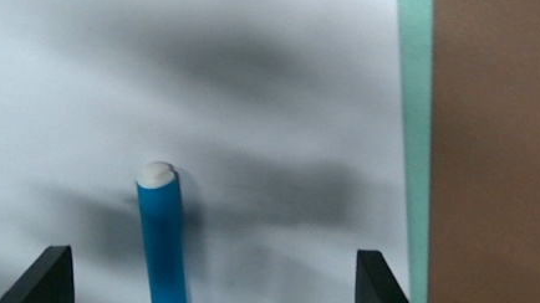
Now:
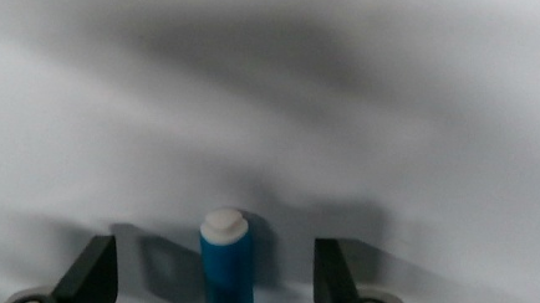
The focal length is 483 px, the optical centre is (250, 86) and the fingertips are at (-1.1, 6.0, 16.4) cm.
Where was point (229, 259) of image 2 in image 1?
[159, 199]
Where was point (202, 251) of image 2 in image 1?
[138, 194]
